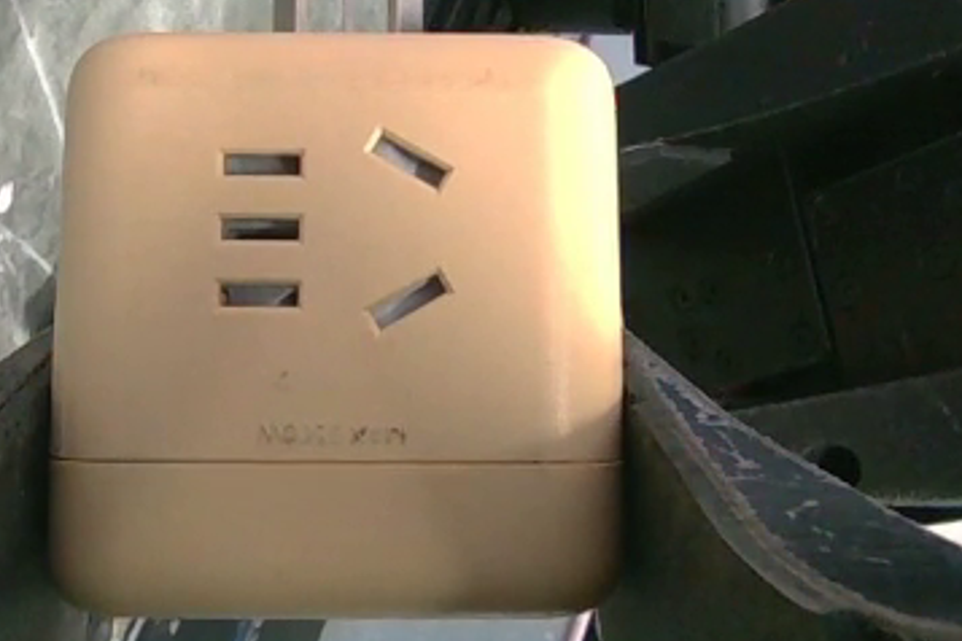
Which side of centre, left or right, is the only one the beige cube socket is present in?
Left
Is a left pan the correct fix for the beige cube socket being off-centre?
Yes
